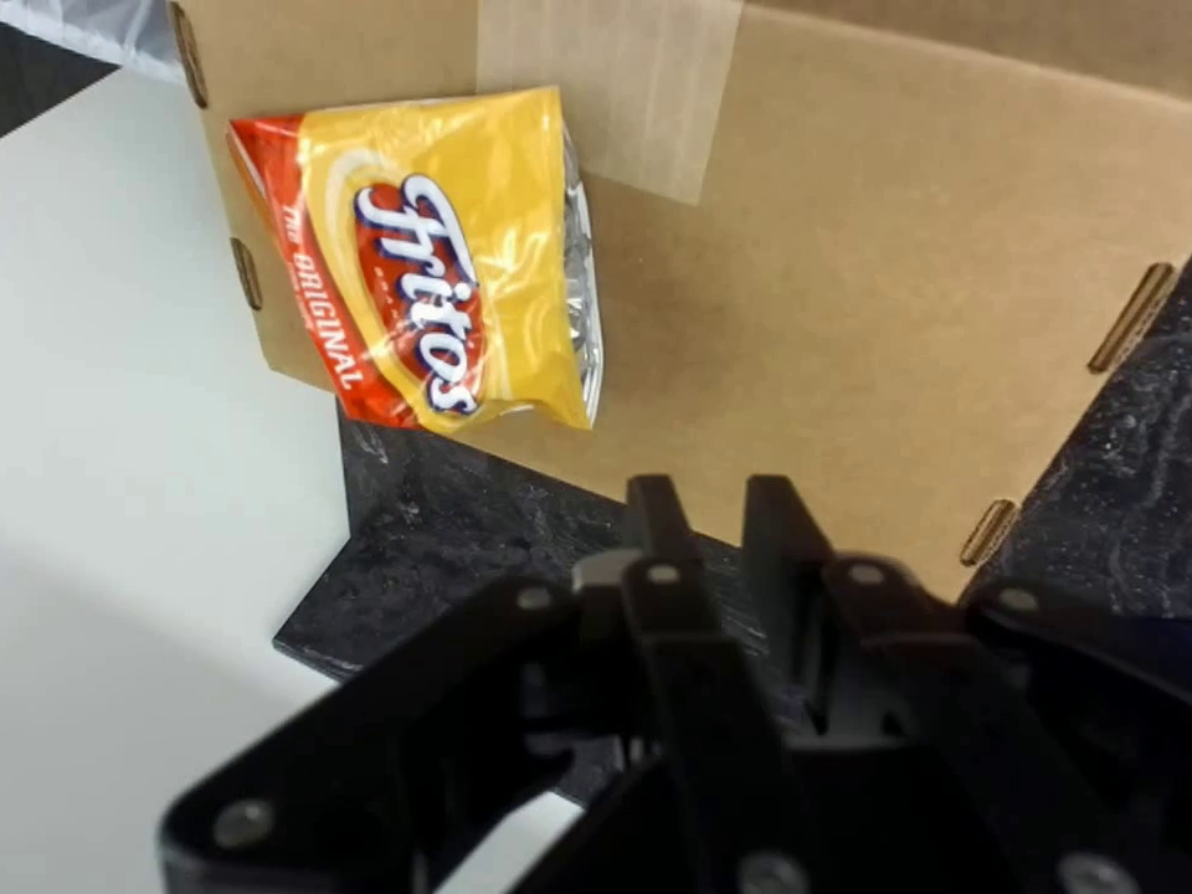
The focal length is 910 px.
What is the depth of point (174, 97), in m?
1.095
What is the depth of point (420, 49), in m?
0.281
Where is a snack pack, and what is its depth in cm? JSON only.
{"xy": [419, 196], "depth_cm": 28.5}
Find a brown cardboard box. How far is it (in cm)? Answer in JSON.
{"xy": [915, 181], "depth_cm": 23.9}
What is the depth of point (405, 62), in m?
0.287
